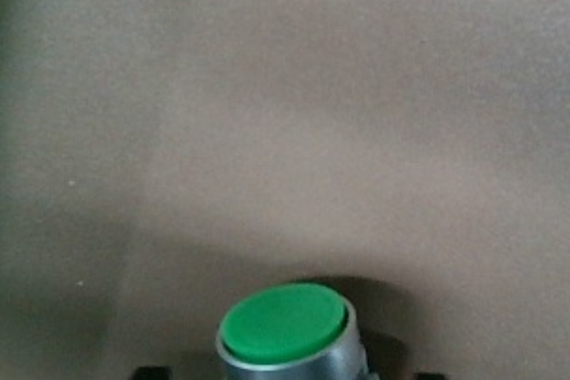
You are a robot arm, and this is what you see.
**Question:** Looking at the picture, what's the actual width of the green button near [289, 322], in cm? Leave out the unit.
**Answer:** 2.4

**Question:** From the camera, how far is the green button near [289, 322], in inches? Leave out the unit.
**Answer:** 5.4

